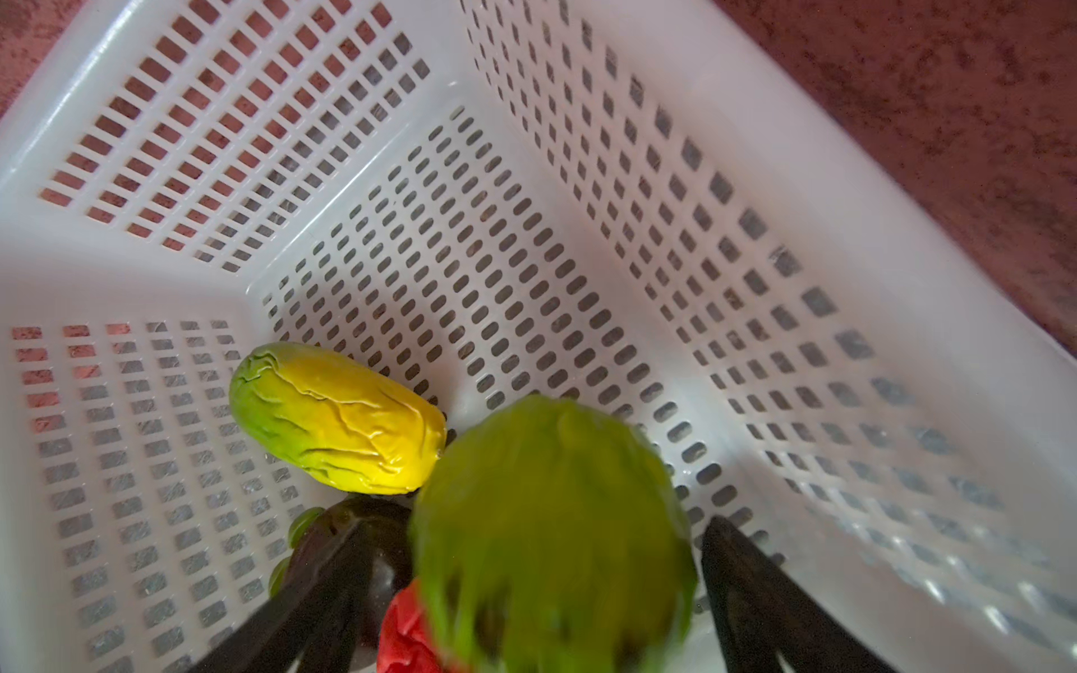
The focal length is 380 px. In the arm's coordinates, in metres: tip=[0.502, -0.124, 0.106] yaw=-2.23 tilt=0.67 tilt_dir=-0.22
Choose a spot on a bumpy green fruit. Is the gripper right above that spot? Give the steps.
Bumpy green fruit: at (544, 592)
Spot straight below the gripper: (528, 542)
Gap right in the image ~ 0.007 m
Gap up in the image ~ -0.003 m
Image right, in the arm's axes = (cos(yaw), sin(yaw)) = (cos(-2.23), sin(-2.23)) = (-0.612, -0.790)
Image up, in the arm's axes = (-sin(yaw), cos(yaw)) = (0.790, -0.612)
Move = gap right * image right + gap up * image up = 0.007 * (-0.612, -0.790) + (-0.003) * (0.790, -0.612) = (-0.007, -0.004) m
Target = tip + move = (0.502, -0.124) + (-0.007, -0.004) = (0.495, -0.128) m
Distance to move = sqrt((-0.007)**2 + (-0.004)**2) = 0.008 m
Lined up (within 0.02 m)? 0.008 < 0.02, so yes
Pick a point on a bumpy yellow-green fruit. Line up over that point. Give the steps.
Bumpy yellow-green fruit: at (327, 414)
Spot straight below the gripper: (528, 542)
Gap right in the image ~ -0.099 m
Gap up in the image ~ 0.025 m
Image right, in the arm's axes = (cos(yaw), sin(yaw)) = (cos(-2.23), sin(-2.23)) = (-0.612, -0.790)
Image up, in the arm's axes = (-sin(yaw), cos(yaw)) = (0.790, -0.612)
Move = gap right * image right + gap up * image up = -0.099 * (-0.612, -0.790) + 0.025 * (0.790, -0.612) = (0.080, 0.063) m
Target = tip + move = (0.502, -0.124) + (0.080, 0.063) = (0.582, -0.061) m
Distance to move = sqrt(0.080**2 + 0.063**2) = 0.102 m
Lined up to begin with (within 0.02 m)? 0.102 >= 0.02, so no
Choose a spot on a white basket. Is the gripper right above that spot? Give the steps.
White basket: at (510, 197)
Spot straight below the gripper: (528, 542)
Gap right in the image ~ -0.035 m
Gap up in the image ~ 0.126 m
Image right, in the arm's axes = (cos(yaw), sin(yaw)) = (cos(-2.23), sin(-2.23)) = (-0.612, -0.790)
Image up, in the arm's axes = (-sin(yaw), cos(yaw)) = (0.790, -0.612)
Move = gap right * image right + gap up * image up = -0.035 * (-0.612, -0.790) + 0.126 * (0.790, -0.612) = (0.121, -0.049) m
Target = tip + move = (0.502, -0.124) + (0.121, -0.049) = (0.623, -0.173) m
Distance to move = sqrt(0.121**2 + (-0.049)**2) = 0.131 m
Lined up (within 0.02 m)? 0.131 >= 0.02, so no
